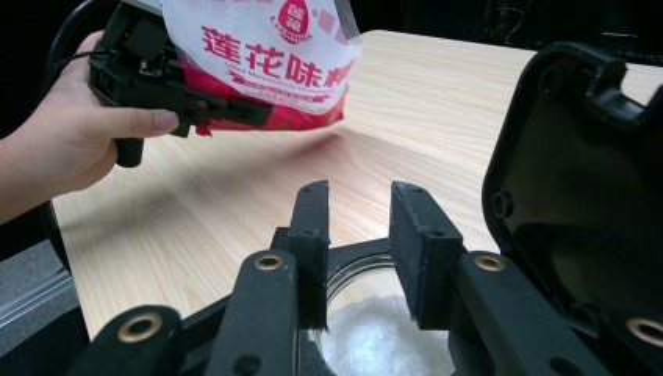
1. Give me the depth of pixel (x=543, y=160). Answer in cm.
10.7 cm
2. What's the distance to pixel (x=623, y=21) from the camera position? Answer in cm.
146.4 cm
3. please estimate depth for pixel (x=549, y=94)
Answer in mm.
101 mm
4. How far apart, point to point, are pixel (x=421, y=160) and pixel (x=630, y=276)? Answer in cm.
25.2 cm
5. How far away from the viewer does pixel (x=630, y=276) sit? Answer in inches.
3.1 in
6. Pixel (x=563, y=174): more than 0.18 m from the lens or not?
No
